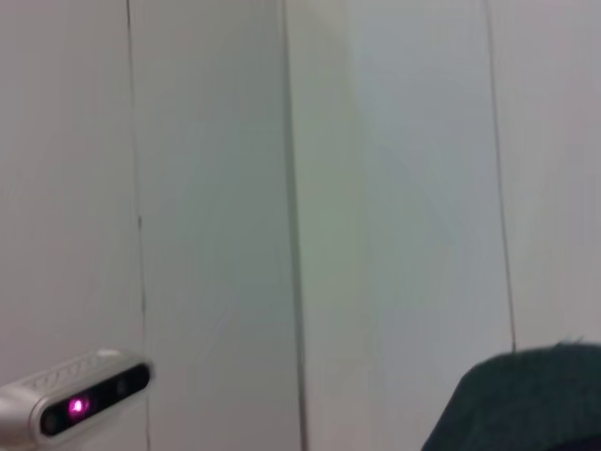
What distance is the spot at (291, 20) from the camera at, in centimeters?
Roughly 121.3cm from the viewpoint.
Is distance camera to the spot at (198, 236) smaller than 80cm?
no
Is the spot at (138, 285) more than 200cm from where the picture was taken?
no
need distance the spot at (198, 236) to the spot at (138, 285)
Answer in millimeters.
approx 154mm
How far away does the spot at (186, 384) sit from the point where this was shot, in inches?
Close to 47.7in.
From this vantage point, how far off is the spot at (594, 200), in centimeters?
Its depth is about 49.0cm.
